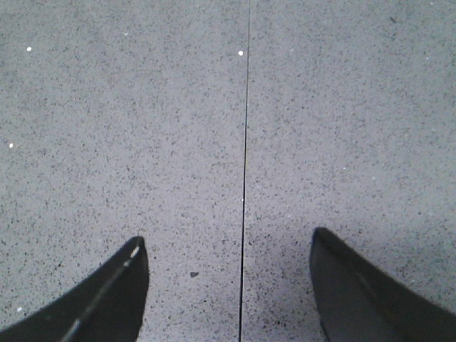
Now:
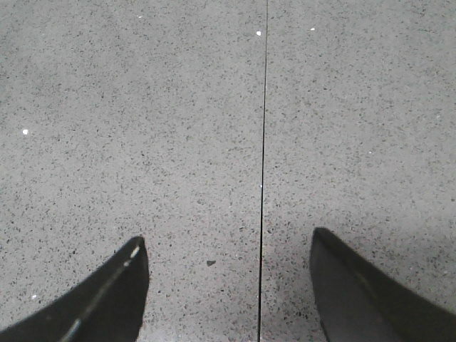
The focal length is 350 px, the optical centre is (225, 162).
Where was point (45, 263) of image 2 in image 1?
[31, 276]
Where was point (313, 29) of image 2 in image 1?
[292, 50]
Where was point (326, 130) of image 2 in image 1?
[304, 146]
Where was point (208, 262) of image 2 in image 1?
[191, 274]
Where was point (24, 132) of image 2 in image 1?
[10, 146]
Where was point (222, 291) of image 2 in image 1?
[205, 301]
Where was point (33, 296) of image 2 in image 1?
[19, 309]
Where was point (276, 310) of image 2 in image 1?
[256, 319]
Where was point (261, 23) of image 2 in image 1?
[243, 43]
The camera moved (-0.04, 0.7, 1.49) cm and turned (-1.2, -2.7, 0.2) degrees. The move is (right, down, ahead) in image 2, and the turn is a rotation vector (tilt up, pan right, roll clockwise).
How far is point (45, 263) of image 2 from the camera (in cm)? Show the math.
In image 1: (31, 276)
Lens distortion: small
Without the rotation = (31, 276) rotated by (1.2, 2.7, -0.2) degrees = (54, 266)
Shift in x = 54 − 45 = 9 px, too small to triangulate
Depth by eye ≈ 31.0 cm
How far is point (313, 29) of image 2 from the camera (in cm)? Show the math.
In image 1: (292, 50)
Lens distortion: small
Without the rotation = (292, 50) rotated by (1.2, 2.7, -0.2) degrees = (309, 40)
Shift in y = 40 − 29 = 11 px
Pixels from centre = 40 − 162 = -122 px
Depth = (focal length × move down − pixels from centre × move ahead) ÷ shift = (350 × 0.7 − (-122) × 1.49) ÷ 11 = (245 − (-181.78)) ÷ 11 = 426.78 ÷ 11 = 38.8 cm
